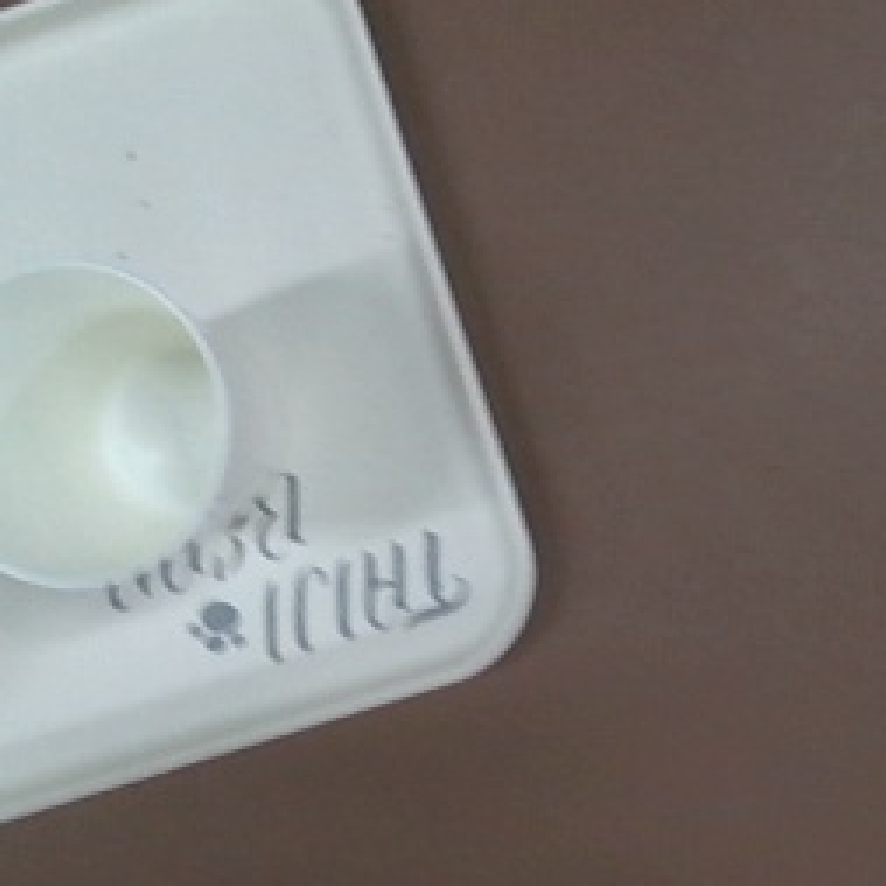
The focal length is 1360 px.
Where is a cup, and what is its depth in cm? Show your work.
Pixel: (75, 446)
Edge pixels: (71, 264), (71, 586)
Span in the image = 586 − 264 = 322 px
Physical span ≈ 8.5 cm
Depth = focal length × physical span ÷ span in the image = 1360 × 8.5 ÷ 322 = 35.9 cm
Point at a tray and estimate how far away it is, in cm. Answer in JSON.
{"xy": [176, 124], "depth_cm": 39.2}
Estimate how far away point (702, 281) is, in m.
0.391
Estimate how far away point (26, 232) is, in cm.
39.7
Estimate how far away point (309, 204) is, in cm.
39.2
